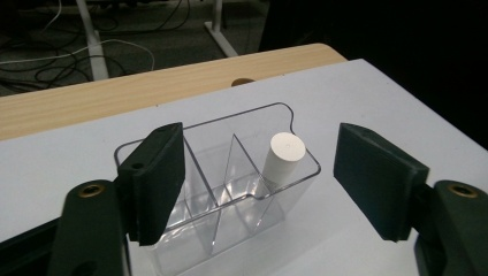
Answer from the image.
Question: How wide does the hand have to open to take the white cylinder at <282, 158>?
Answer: 2.1cm, roughly.

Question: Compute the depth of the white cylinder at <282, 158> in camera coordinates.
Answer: About 17.5cm.

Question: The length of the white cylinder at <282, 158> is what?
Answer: It's about 4.0cm long.

